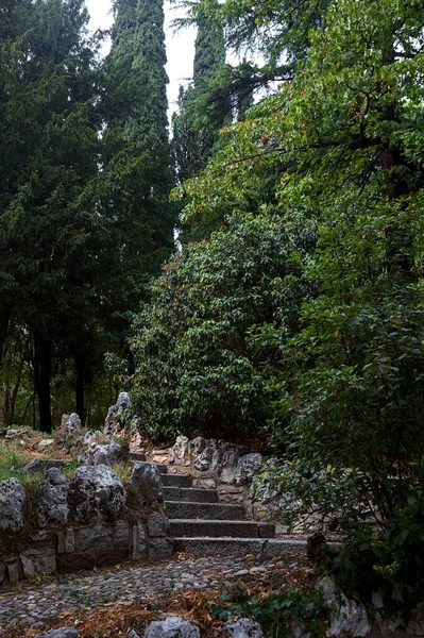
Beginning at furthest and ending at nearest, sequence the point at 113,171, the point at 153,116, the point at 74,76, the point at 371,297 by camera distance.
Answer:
the point at 153,116
the point at 74,76
the point at 113,171
the point at 371,297

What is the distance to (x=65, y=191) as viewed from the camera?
1276 cm

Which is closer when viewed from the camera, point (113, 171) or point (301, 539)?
point (301, 539)

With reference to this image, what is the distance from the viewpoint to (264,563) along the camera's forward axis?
13.3ft

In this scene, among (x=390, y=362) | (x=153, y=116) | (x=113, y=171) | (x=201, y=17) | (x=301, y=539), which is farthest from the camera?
(x=153, y=116)

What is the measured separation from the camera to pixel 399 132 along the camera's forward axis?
576cm

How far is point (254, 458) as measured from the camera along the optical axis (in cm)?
660

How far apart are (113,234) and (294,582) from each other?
37.6 feet

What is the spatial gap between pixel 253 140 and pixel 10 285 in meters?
6.97

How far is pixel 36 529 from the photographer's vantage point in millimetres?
3984

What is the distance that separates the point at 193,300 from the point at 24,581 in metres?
5.04

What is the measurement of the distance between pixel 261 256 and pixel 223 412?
2417 millimetres

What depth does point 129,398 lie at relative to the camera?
9062 mm

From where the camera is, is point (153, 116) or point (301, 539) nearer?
point (301, 539)

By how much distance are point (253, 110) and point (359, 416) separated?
5546mm

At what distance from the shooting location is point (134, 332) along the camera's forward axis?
44.4ft

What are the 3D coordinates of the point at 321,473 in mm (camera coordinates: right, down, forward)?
(734, 1037, 3535)

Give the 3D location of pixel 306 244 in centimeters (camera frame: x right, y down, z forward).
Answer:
(149, -118, 829)

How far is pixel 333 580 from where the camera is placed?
311cm

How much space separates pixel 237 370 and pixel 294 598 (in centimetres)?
416

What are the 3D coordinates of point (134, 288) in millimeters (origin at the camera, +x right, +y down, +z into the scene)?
(-2036, -795, 13836)

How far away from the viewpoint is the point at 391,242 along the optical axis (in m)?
4.09

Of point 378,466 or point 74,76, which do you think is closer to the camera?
point 378,466
